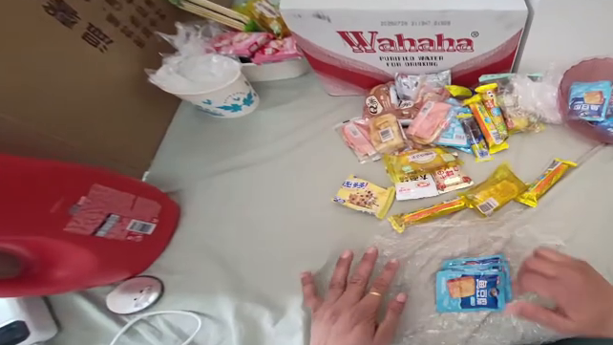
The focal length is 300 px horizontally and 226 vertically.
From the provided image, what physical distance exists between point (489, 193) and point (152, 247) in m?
0.453

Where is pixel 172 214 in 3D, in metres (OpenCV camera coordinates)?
(-0.164, 0.080, 0.562)

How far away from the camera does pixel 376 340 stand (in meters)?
0.322

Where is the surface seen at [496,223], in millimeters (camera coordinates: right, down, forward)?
(242, 93, 364)

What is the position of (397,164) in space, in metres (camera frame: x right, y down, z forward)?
(0.119, -0.019, 0.456)

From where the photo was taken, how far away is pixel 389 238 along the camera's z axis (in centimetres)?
42.3

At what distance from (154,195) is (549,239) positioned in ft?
1.719

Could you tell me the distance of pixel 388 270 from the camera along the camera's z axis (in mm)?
364

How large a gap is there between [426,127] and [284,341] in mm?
417

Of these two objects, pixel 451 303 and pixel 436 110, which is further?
pixel 436 110

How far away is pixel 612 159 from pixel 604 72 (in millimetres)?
230

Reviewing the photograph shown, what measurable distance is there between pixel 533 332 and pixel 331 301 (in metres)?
0.252

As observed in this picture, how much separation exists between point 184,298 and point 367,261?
0.813ft

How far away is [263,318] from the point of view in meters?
0.438

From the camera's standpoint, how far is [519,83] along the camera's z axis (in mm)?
387

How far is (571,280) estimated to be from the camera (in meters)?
0.207

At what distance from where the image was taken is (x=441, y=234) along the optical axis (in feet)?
1.281

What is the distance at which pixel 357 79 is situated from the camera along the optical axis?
56.1cm

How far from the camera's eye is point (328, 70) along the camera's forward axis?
0.568m

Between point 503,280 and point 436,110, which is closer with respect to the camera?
point 503,280
